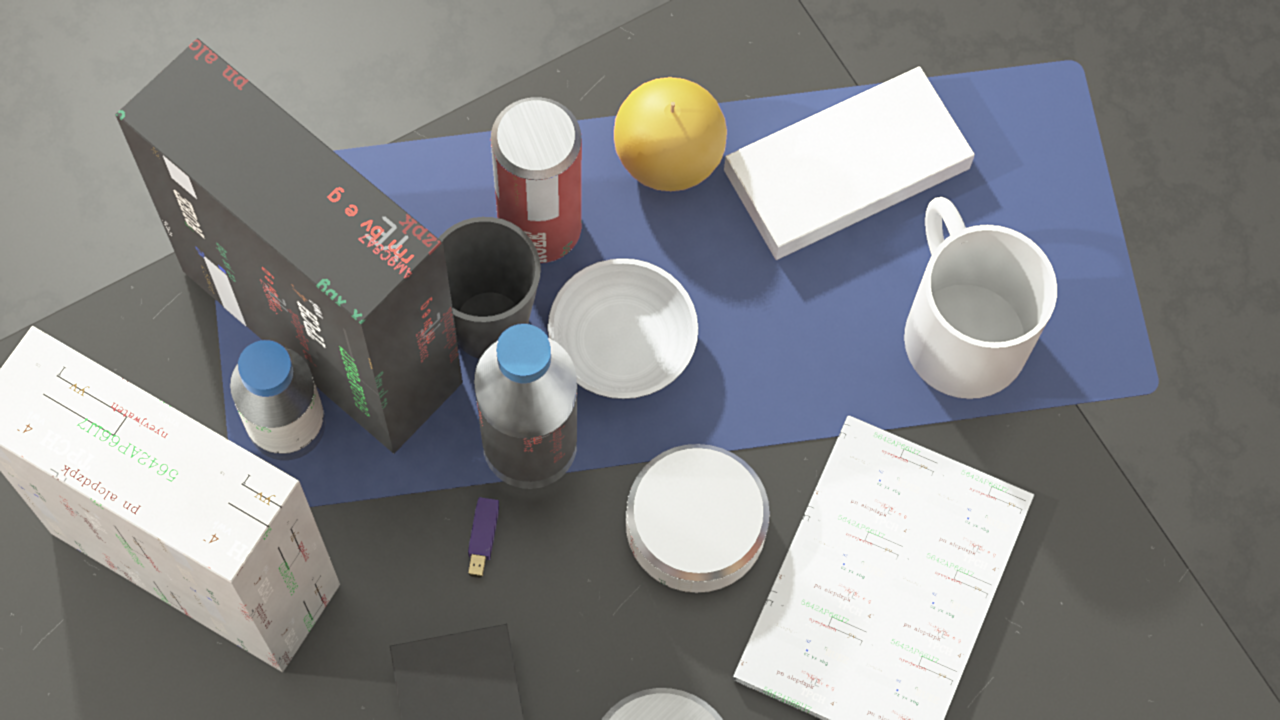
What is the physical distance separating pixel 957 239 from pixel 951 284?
0.080m

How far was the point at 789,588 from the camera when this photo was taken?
1.344 m

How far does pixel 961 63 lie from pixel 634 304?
3.508 feet

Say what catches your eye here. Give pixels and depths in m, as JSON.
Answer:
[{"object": "bottle", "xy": [277, 401], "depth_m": 1.296}]

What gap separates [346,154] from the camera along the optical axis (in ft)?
4.746

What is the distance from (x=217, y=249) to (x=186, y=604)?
0.206 metres

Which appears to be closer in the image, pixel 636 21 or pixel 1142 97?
pixel 636 21

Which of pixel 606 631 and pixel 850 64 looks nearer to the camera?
pixel 606 631

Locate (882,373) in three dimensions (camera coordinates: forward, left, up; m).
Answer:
(1.404, -0.152, -0.008)

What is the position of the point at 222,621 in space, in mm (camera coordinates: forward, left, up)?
(1278, 238, -149)

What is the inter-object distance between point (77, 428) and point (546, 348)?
0.828 feet

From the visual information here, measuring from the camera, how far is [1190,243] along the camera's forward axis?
2318 millimetres

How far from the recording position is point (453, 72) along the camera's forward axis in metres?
2.365

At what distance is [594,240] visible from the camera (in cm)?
143.0

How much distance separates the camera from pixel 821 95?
147.0 centimetres

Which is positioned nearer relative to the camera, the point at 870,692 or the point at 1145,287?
the point at 870,692

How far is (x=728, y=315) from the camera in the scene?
141.5 centimetres

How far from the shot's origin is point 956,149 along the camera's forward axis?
143.4cm
